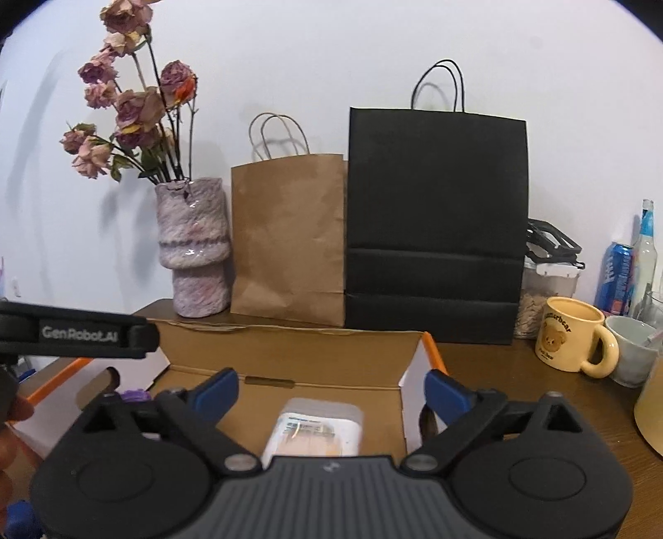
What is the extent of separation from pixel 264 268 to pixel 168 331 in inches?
8.60

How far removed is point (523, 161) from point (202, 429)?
455 mm

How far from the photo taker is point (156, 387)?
0.316 m

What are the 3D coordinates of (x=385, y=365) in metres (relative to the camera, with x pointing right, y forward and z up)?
(0.055, 0.318, -0.069)

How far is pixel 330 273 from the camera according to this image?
19.06 inches

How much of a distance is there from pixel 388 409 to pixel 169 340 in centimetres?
27.0

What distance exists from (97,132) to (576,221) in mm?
1151

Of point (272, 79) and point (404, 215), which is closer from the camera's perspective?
point (404, 215)

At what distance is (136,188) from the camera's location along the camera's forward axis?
0.596m

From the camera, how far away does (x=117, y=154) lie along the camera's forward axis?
403 mm

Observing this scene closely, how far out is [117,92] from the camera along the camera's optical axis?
1.269 feet

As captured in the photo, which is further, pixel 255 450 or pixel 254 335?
pixel 254 335

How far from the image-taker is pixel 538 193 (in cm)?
44.2

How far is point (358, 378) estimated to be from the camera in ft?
1.072

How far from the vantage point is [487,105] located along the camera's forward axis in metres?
0.409

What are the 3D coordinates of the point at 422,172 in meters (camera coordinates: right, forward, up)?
(0.120, 0.379, 0.171)

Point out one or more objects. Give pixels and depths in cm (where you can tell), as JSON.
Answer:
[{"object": "purple cap", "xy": [135, 394]}, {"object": "yellow bear mug", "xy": [573, 333], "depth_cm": 31.2}, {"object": "white charger", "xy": [316, 429], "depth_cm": 20.9}]

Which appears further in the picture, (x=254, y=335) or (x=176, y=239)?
(x=176, y=239)
